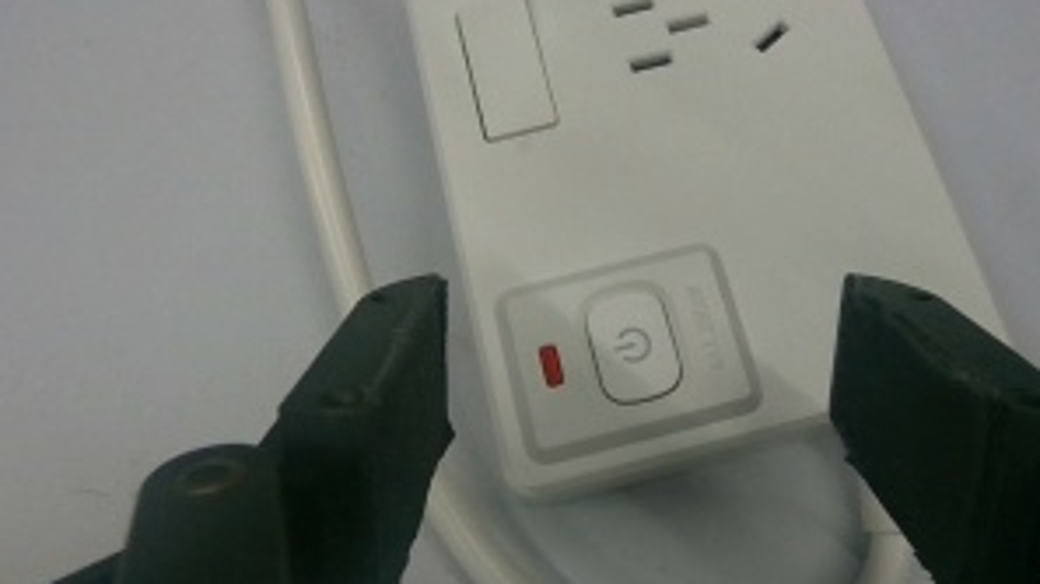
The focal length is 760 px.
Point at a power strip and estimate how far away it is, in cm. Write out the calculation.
Location: (684, 155)
Edges: (444, 189), (897, 81)
Span in pixels = √((897 − 444)² + (189 − 81)²) = 466 px
Actual span ≈ 8.3 cm
Distance from the camera = focal length × actual span / span in pixels = 760 × 8.3 / 466 = 13.5 cm
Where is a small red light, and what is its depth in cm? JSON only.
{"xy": [551, 361], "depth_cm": 12.2}
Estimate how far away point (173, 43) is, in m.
0.179
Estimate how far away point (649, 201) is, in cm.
13.1
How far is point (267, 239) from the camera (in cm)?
16.2
